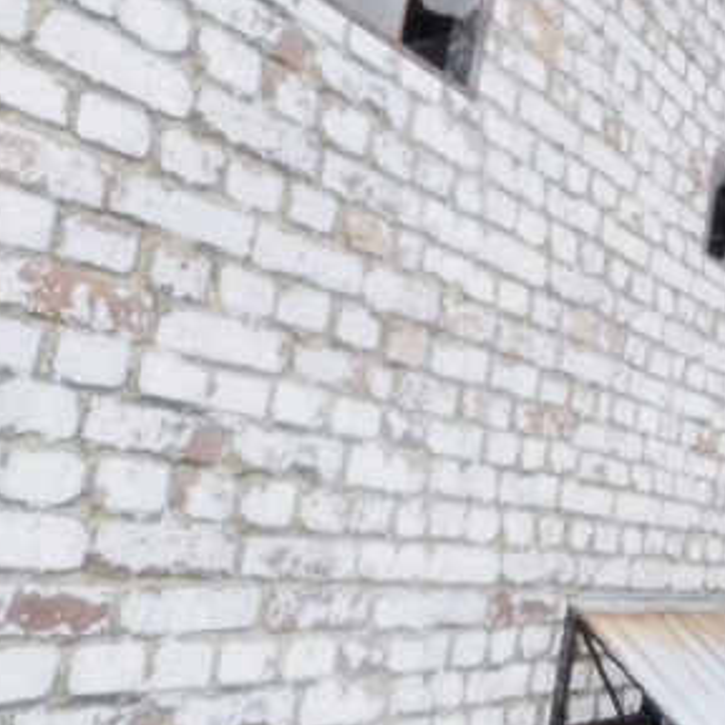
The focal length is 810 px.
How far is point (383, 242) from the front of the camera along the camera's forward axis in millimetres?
4560

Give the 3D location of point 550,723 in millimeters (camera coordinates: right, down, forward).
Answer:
(1275, 2536, 6365)

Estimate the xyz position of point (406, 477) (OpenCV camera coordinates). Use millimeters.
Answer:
(225, 646, 4909)

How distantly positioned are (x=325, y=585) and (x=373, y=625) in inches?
19.9

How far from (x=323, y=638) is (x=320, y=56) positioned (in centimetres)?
308

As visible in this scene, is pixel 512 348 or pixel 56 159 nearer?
pixel 56 159

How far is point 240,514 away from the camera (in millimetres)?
3988

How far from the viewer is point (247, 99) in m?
3.74

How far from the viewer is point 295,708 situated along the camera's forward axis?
4.41 m

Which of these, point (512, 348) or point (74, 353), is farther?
point (512, 348)

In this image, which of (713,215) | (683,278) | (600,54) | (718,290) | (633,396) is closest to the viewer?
(600,54)

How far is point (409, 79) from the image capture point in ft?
15.0

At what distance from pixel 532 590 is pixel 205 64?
4277 mm

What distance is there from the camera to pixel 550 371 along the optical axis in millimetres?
5983

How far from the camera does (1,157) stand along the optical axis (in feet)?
9.44

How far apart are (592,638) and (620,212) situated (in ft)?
10.3

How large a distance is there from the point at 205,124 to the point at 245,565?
2141mm

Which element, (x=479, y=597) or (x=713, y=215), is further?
(x=713, y=215)

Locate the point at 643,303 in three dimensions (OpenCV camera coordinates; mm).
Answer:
(2225, -521, 6949)

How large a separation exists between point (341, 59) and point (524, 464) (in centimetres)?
307

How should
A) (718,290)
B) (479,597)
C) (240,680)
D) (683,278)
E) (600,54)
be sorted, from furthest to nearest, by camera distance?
(718,290) → (683,278) → (600,54) → (479,597) → (240,680)

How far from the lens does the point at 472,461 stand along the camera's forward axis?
538 cm

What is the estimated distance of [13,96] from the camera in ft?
9.46
